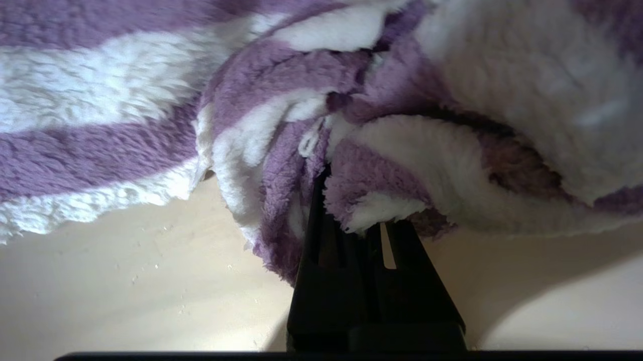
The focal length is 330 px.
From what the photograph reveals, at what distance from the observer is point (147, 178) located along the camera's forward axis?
0.461 ft

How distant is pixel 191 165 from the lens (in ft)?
0.462
